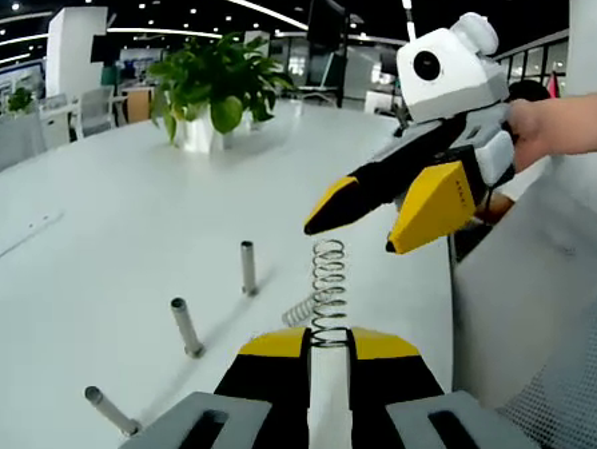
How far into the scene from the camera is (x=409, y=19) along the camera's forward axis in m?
4.265

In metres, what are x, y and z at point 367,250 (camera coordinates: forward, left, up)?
(0.353, -0.088, -0.034)

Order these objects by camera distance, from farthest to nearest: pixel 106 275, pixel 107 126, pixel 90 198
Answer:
pixel 107 126 → pixel 90 198 → pixel 106 275

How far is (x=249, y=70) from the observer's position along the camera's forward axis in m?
0.557

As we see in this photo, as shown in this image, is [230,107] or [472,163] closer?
[472,163]

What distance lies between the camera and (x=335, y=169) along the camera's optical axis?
2.042 ft

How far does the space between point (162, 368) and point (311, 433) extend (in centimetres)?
12.4

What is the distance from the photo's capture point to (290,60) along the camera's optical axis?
18.301 ft

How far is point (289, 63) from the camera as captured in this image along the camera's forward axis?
18.362 ft

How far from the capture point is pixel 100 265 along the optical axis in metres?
0.279

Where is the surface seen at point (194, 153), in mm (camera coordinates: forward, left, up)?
(667, 266, 177)

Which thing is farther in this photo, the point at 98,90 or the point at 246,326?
the point at 98,90

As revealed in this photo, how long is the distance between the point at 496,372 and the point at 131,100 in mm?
4685

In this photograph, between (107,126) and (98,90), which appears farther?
(107,126)

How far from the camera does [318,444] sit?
0.482 ft

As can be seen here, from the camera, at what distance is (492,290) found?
0.234m

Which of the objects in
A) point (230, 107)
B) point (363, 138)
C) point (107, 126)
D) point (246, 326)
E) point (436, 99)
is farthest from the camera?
point (107, 126)

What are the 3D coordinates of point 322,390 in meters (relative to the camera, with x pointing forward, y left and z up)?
(0.186, -0.016, -0.126)

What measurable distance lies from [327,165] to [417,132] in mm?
461

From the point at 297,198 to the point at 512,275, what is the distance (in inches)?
13.69

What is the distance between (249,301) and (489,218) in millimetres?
913

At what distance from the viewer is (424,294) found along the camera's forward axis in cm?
28.2

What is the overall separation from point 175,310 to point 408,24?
6389 mm
